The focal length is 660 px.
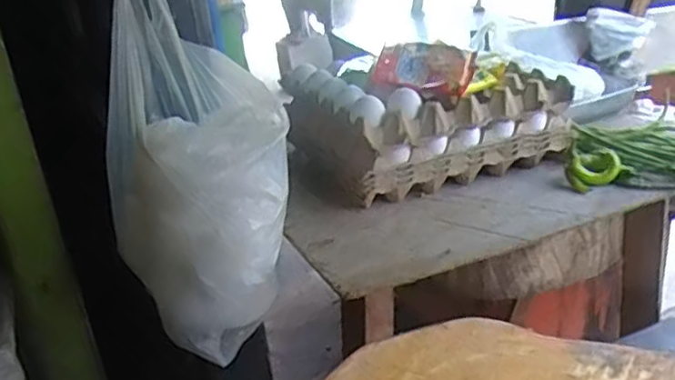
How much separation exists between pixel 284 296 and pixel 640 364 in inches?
57.44

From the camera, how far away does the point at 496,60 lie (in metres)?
0.882

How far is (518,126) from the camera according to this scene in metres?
0.806

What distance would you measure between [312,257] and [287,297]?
4.305 feet

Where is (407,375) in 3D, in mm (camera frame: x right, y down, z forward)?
(60, 161, 573)

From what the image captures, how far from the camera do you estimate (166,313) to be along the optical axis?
2.375ft

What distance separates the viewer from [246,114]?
2.364 ft

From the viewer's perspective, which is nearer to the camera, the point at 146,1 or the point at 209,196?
the point at 209,196

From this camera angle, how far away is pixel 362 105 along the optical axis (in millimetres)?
759

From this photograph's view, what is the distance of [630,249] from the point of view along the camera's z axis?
0.846 meters

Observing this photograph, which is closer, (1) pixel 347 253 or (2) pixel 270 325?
(1) pixel 347 253

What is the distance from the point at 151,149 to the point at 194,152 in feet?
0.162

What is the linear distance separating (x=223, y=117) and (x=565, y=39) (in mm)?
779

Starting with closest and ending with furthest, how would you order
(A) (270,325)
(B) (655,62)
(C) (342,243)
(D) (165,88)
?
1. (C) (342,243)
2. (D) (165,88)
3. (B) (655,62)
4. (A) (270,325)

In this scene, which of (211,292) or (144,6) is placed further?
(144,6)

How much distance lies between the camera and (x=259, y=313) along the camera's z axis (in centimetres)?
71.2

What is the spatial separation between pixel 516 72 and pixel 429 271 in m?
0.367

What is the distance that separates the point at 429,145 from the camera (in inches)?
30.20

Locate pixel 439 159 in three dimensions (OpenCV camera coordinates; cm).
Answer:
(12.0, -3.6, 77.5)

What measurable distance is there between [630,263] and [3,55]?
2.772 ft

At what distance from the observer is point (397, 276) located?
25.27 inches

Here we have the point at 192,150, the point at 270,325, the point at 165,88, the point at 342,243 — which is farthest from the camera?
the point at 270,325

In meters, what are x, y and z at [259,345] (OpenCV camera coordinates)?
(-0.124, 0.248, 1.055)
